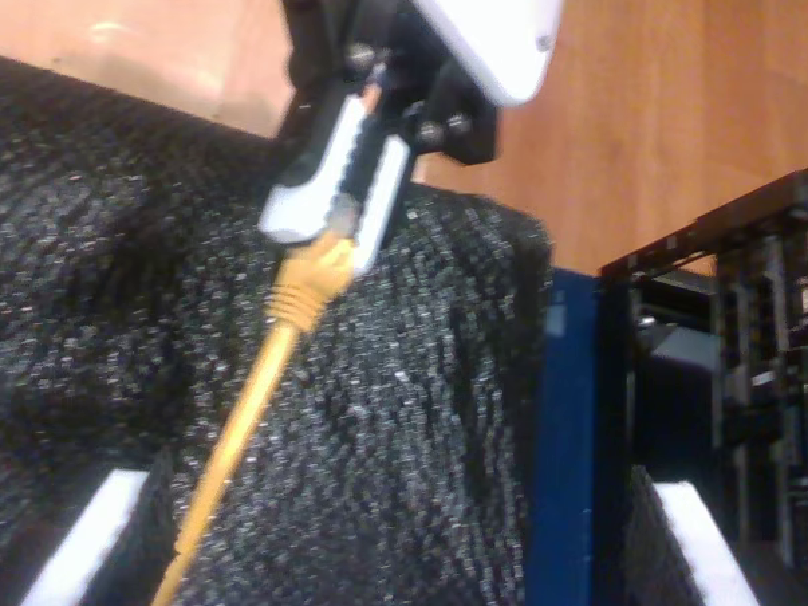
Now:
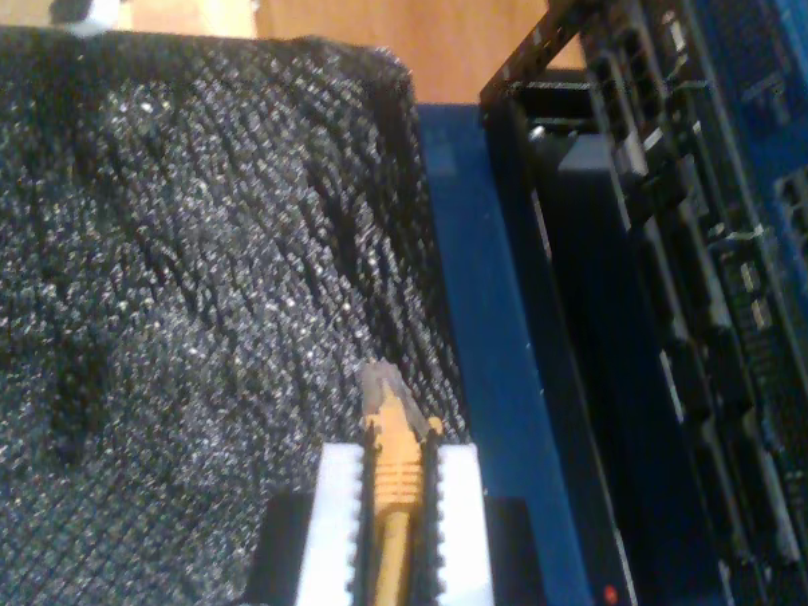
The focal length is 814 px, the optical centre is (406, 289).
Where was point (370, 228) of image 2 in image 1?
[488, 376]
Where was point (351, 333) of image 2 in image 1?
[448, 466]
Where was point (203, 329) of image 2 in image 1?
[331, 430]
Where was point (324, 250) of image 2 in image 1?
[446, 386]
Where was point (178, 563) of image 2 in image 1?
out of view
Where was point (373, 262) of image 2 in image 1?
[482, 406]
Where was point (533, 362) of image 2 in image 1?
[593, 528]
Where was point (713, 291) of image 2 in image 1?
[783, 531]
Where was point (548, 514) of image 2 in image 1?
out of view
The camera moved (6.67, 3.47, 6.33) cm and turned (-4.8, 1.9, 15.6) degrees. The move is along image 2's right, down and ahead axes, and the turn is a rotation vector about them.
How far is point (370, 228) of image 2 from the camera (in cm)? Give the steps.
Same point in image 1: (488, 376)
Lens distortion: small
With the camera's turn undone = (488, 376) rotated by (4.8, -1.9, -15.6) degrees = (472, 287)
Parallax in x = 472 - 370 = 102 px
Pixels from centre = 472 - 406 = 66 px
Depth = (focal length · move right - pixels from centre · move ahead) / parallax = (814 · 6.67 - 66 · 6.33) / 102 = (5429.38 - 417.78) / 102 = 5011.6 / 102 = 49.1 cm
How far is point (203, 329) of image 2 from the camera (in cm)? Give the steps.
Same point in image 1: (331, 430)
Lens distortion: small
With the camera's turn undone = (331, 430) rotated by (4.8, -1.9, -15.6) degrees = (336, 380)
Parallax in x = 336 - 203 = 133 px
Pixels from centre = 336 - 406 = -70 px
Depth = (focal length · move right - pixels from centre · move ahead) / parallax = (814 · 6.67 - (-70) · 6.33) / 133 = (5429.38 - (-443.1)) / 133 = 5872.48 / 133 = 44.2 cm
